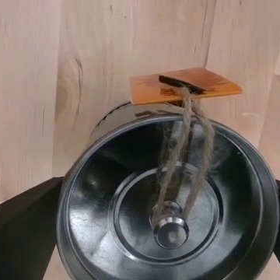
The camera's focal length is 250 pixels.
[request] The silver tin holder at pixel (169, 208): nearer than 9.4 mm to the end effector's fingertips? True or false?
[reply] false
